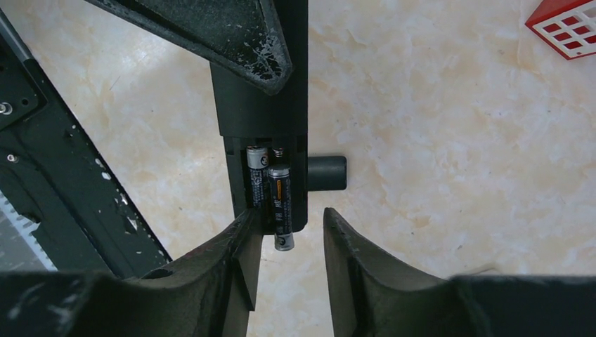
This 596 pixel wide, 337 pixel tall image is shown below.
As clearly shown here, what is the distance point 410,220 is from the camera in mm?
353

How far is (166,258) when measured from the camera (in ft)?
1.174

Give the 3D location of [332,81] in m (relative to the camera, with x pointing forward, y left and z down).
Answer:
(0.329, -0.037, -0.096)

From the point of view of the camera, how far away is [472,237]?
356 mm

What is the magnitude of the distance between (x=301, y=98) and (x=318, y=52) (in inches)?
8.85

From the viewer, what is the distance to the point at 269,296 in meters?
0.367

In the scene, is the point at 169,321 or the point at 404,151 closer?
the point at 169,321

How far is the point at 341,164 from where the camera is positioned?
1.099ft

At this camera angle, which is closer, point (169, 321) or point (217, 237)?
point (169, 321)

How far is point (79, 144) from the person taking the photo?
0.336 m

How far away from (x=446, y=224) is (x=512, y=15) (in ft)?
0.778

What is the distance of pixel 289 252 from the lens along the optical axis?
359 mm

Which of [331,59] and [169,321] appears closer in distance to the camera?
[169,321]

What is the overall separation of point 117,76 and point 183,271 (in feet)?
1.088

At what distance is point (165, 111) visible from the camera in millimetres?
333

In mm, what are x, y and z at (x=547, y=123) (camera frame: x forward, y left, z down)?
(336, -279, -53)

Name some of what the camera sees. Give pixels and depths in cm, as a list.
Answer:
- batteries [256, 184]: 13.7 cm
- black remote control [260, 105]: 11.9 cm
